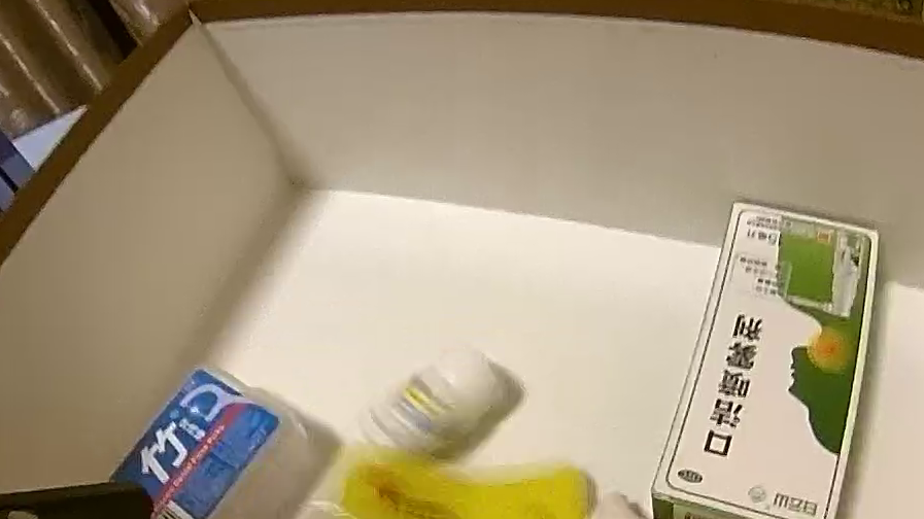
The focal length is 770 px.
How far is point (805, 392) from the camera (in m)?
0.209
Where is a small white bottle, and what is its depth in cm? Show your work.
Position in the image: (444, 410)
Opposite edges: (396, 447), (497, 367)
Size in pixels = √((497 - 396)² + (447 - 367)²) = 129 px
Actual size ≈ 4.4 cm
Distance from the camera = focal length · actual size / size in pixels = 770 · 4.4 / 129 = 26.3 cm
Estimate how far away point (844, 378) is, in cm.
20.6
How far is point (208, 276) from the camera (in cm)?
34.5
